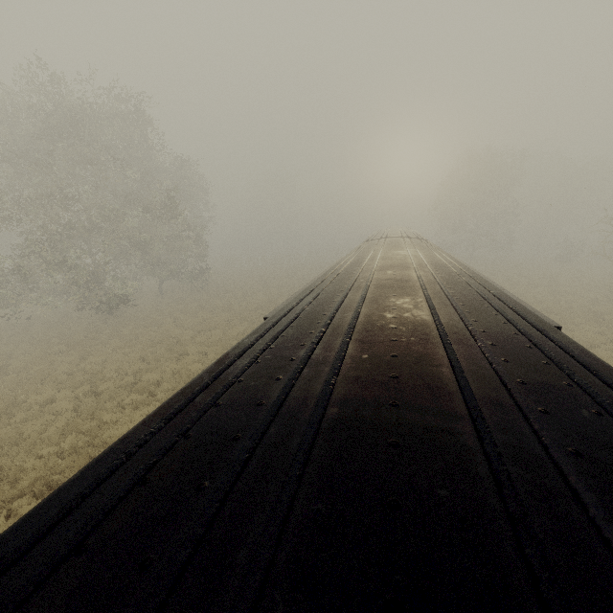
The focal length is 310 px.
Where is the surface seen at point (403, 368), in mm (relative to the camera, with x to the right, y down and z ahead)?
(701, 445, 2209)

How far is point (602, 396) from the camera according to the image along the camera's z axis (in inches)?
80.3

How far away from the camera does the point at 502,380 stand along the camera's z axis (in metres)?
2.05

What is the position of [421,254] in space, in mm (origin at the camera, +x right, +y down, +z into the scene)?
(3418, -1546, 9078)

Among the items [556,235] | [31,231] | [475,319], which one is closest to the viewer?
[475,319]

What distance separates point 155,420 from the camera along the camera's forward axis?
214cm

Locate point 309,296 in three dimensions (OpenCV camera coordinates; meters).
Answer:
(0.06, -0.17, 5.25)

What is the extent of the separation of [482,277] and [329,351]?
5.02 meters

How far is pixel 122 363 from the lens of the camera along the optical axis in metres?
15.3

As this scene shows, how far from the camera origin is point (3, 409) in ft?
38.8

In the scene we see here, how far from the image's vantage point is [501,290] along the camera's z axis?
5.11m

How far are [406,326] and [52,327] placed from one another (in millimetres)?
27728

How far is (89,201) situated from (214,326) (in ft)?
36.1

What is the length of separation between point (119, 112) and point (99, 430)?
22.8 metres

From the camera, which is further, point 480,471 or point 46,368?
point 46,368

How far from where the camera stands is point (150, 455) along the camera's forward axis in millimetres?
1737

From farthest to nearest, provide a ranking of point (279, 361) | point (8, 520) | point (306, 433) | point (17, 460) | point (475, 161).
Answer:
point (475, 161) > point (17, 460) > point (8, 520) > point (279, 361) > point (306, 433)

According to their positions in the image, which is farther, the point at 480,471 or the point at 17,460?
the point at 17,460

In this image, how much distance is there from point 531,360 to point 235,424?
232cm

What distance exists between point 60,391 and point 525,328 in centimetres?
1568

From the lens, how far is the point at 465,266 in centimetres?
754
